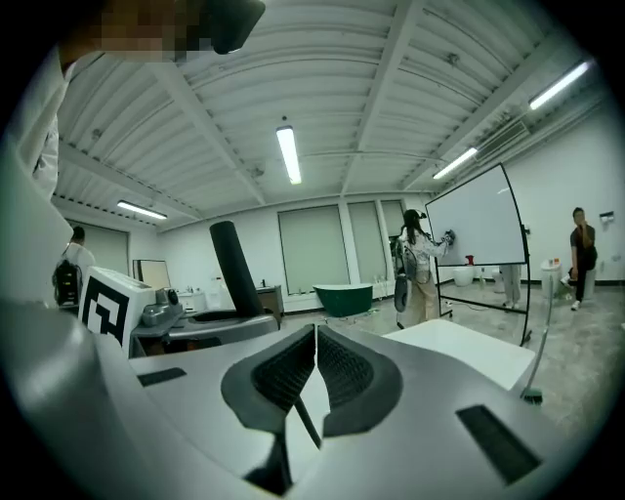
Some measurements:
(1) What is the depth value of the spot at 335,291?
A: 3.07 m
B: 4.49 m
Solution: A
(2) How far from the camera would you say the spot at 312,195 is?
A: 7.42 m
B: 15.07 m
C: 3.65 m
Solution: C
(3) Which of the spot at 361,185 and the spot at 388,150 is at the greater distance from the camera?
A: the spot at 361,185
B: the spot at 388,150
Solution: A
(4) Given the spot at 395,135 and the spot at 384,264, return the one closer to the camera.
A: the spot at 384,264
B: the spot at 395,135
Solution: B
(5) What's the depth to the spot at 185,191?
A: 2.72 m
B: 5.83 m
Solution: A
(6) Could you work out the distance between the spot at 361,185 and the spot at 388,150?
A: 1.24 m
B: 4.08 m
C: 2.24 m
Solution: A
